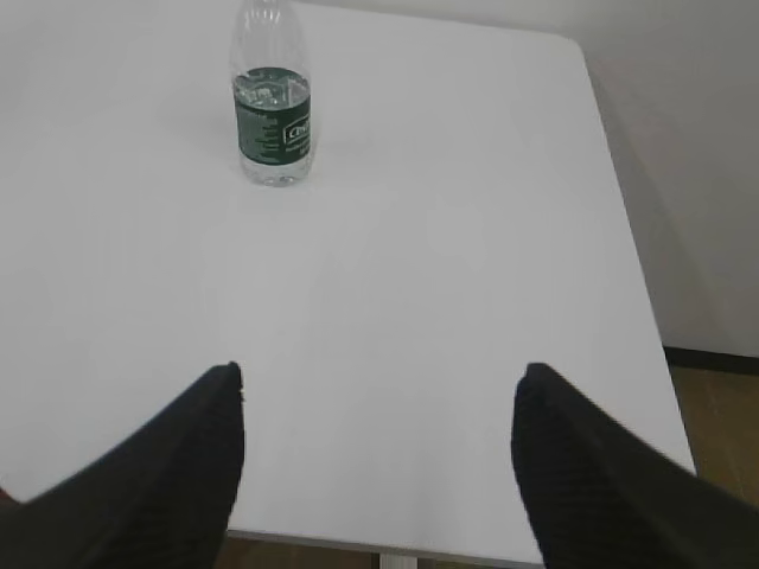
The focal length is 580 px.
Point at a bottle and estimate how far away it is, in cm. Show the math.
Pixel: (267, 59)
Opposite edges: (234, 96), (310, 88)
Size in pixels = √((310 - 234)² + (96 - 88)²) = 76 px
Actual size ≈ 5.7 cm
Distance from the camera = focal length · actual size / size in pixels = 580 · 5.7 / 76 = 43.5 cm
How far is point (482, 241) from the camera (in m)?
0.480
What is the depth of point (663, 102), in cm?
76.1
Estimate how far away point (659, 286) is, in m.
1.048
